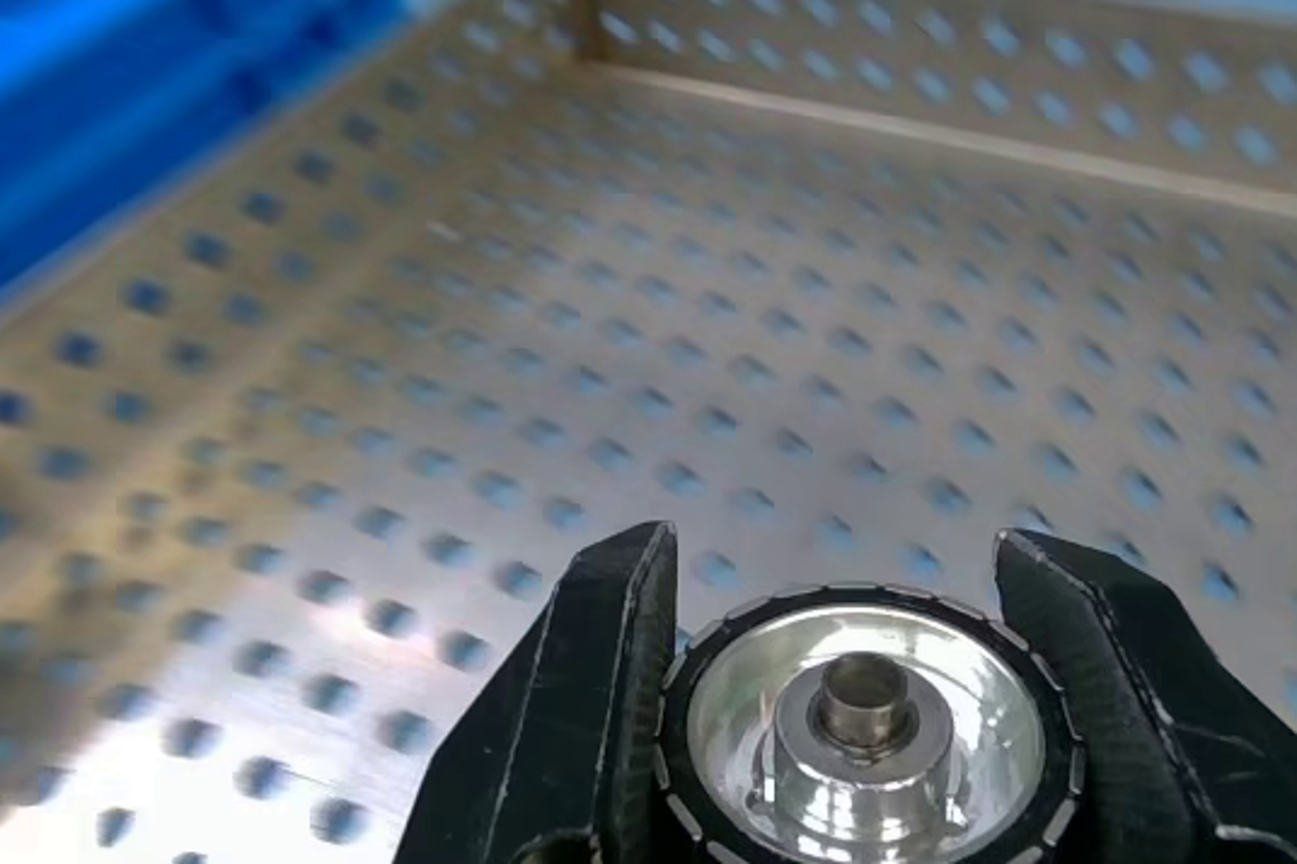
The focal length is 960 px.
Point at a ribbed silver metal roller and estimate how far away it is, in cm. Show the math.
Position in the image: (872, 765)
Opposite edges: (666, 815), (1073, 815)
Apparent span = 1073 - 666 = 407 px
Actual span ≈ 3.0 cm
Distance from the camera = focal length * actual span / apparent span = 960 * 3.0 / 407 = 7.1 cm
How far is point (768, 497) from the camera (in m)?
0.177
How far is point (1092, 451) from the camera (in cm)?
17.9
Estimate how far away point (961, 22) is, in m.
0.240
